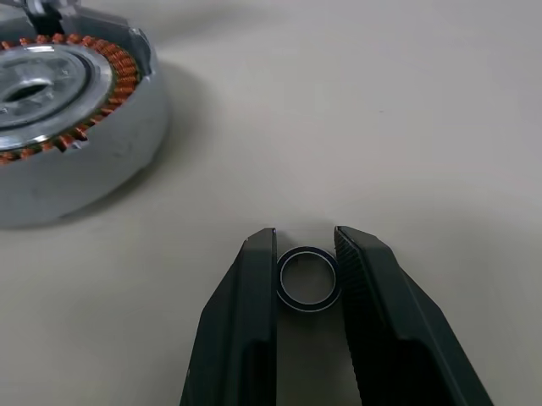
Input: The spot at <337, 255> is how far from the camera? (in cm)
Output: About 9 cm
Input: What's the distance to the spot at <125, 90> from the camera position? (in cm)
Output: About 12 cm
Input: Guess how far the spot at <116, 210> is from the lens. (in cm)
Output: About 11 cm
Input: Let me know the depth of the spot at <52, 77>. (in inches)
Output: About 5 in
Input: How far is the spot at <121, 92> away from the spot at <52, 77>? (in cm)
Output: About 3 cm
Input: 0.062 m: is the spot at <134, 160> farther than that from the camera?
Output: Yes
